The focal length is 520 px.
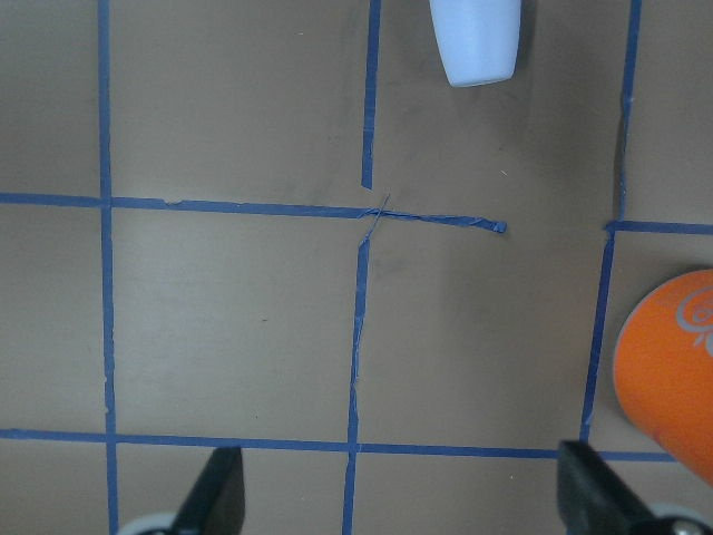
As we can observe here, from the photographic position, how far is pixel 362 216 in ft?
1.619

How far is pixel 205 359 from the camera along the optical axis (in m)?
0.513

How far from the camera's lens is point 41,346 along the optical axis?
1.664 ft

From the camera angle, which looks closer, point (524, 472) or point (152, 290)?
point (152, 290)

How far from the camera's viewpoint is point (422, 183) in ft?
1.606

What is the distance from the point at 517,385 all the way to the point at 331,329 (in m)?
0.197

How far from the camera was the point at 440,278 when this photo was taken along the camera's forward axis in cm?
50.4

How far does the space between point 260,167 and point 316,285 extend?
4.88 inches

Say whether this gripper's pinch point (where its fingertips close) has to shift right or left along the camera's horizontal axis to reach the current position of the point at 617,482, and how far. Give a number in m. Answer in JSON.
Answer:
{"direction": "right", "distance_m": 0.049}

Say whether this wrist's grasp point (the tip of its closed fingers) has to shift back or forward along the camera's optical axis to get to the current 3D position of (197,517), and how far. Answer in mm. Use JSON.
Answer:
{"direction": "back", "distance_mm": 50}

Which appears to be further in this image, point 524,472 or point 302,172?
point 524,472

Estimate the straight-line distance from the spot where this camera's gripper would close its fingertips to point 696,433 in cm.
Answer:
33.2

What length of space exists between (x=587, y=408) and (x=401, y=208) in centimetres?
28.0

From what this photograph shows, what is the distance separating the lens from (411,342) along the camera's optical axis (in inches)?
20.24

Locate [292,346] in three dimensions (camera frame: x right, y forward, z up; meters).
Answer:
(-0.065, 0.512, -0.076)

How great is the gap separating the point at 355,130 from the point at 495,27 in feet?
0.478

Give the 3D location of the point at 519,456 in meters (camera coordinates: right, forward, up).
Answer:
(0.168, 0.536, -0.194)

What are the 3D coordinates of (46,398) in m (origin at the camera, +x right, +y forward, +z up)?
(-0.312, 0.516, -0.129)

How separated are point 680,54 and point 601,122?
0.093 meters

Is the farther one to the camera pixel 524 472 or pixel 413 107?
pixel 524 472

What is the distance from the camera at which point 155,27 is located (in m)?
0.462

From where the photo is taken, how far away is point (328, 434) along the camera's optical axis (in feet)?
1.731

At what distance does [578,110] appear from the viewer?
48.2 cm

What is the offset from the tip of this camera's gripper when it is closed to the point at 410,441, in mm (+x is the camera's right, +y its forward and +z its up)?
(42, 370, -119)

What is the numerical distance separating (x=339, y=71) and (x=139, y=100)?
18.4 cm
